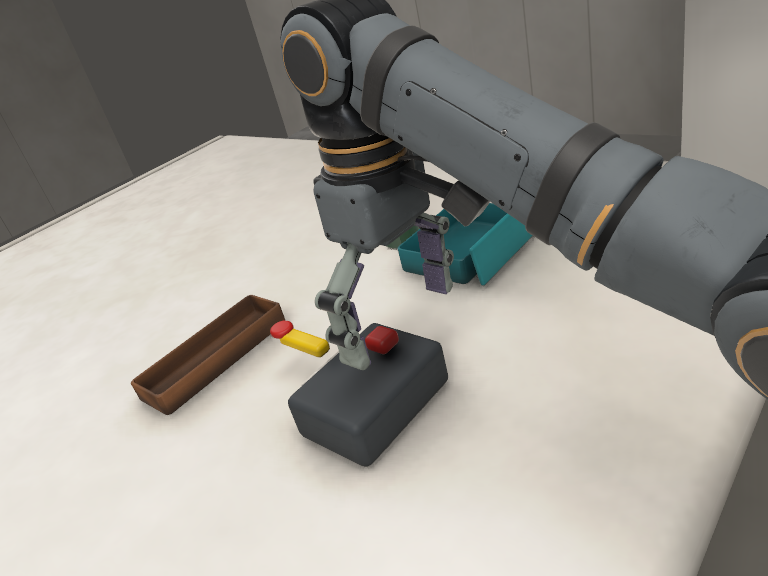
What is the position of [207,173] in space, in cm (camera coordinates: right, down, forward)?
(-37.2, -24.2, 132.3)

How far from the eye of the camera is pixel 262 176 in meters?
1.230

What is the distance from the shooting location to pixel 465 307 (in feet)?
2.321

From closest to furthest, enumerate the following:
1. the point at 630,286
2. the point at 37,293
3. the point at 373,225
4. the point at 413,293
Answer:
the point at 630,286 < the point at 373,225 < the point at 413,293 < the point at 37,293

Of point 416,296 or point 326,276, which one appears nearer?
point 416,296

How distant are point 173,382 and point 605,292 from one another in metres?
0.486

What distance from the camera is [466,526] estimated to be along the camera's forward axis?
0.471 meters

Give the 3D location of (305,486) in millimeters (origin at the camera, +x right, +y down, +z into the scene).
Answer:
(-67, 170, 539)

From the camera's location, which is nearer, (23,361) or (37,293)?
(23,361)

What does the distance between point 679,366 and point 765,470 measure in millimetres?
331

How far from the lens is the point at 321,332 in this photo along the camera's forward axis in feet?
2.394

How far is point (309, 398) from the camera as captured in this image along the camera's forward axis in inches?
21.93

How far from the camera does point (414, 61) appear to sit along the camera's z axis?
1.198 ft

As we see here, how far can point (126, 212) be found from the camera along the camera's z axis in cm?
123.1

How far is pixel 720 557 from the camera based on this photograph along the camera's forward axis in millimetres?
900

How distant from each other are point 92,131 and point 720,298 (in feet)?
14.931

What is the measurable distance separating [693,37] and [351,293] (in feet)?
1.281

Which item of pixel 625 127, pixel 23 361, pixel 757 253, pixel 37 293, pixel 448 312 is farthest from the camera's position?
pixel 625 127

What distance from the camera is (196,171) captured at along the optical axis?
4.435 feet

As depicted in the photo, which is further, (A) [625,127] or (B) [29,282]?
(A) [625,127]

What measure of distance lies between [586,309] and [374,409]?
266 mm

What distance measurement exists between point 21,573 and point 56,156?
409.3 centimetres

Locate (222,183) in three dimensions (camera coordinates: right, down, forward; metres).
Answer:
(-0.321, -0.208, 1.248)
